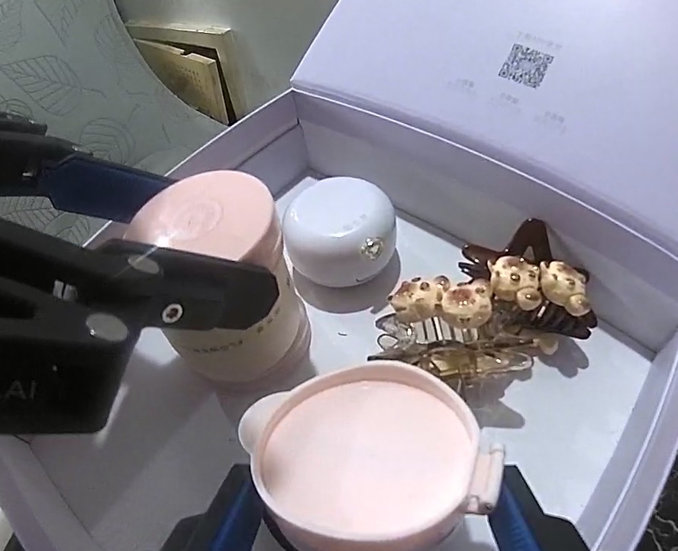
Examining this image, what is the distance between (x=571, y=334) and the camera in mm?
173

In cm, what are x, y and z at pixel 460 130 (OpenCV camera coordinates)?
(5.0, -6.3, 18.9)

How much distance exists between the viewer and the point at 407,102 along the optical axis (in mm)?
202

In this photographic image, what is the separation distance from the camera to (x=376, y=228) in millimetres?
193

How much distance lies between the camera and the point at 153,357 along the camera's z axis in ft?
0.681

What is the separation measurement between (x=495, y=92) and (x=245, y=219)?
4.77 inches

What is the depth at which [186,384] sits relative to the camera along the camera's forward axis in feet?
0.645

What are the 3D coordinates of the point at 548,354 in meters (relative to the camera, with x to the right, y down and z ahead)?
(0.088, 0.031, 0.181)

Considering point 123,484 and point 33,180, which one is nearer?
point 33,180

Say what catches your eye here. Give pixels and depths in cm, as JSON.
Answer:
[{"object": "pink compact", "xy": [370, 471], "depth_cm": 10.9}]

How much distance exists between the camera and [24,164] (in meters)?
0.120

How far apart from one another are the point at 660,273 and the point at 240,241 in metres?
0.154

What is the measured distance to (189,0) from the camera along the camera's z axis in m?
0.707

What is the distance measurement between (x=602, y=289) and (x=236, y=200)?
0.152 m

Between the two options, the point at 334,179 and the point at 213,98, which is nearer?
the point at 334,179

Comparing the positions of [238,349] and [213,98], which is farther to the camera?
[213,98]

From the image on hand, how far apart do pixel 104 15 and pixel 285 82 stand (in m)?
0.350

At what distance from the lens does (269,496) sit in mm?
103
